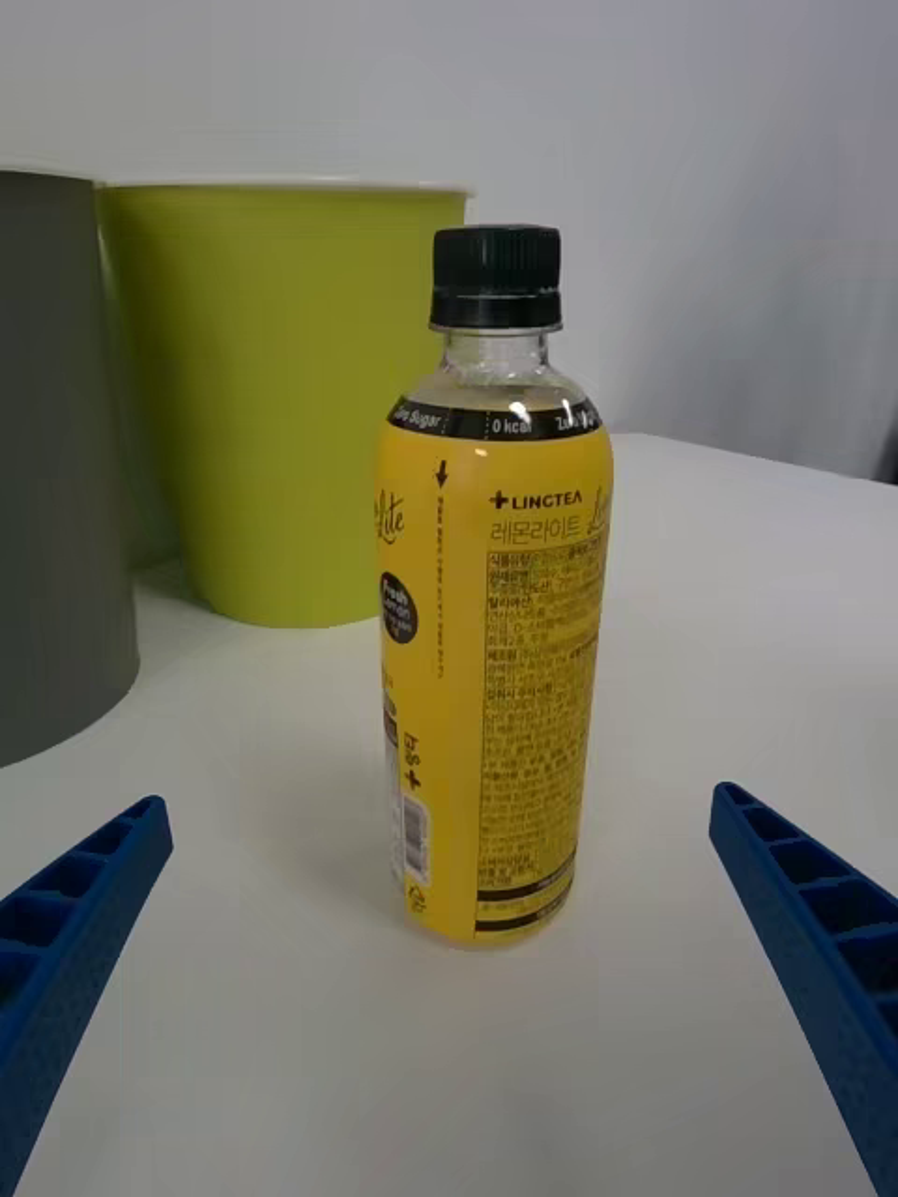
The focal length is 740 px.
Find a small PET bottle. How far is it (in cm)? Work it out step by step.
Pixel: (491, 616)
Opposite edges: (378, 586), (603, 586)
Apparent size = 603 - 378 = 225 px
Real size ~ 5.9 cm
Distance from the camera = focal length * real size / apparent size = 740 * 5.9 / 225 = 19.4 cm
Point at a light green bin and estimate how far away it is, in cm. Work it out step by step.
Pixel: (281, 386)
Opposite edges: (286, 187), (286, 627)
Apparent size = 627 - 187 = 440 px
Real size ~ 22.4 cm
Distance from the camera = focal length * real size / apparent size = 740 * 22.4 / 440 = 37.7 cm
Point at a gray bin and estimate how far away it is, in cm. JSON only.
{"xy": [47, 466], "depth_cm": 28.4}
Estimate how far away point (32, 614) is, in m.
0.301
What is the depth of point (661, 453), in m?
0.751
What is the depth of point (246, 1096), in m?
0.188
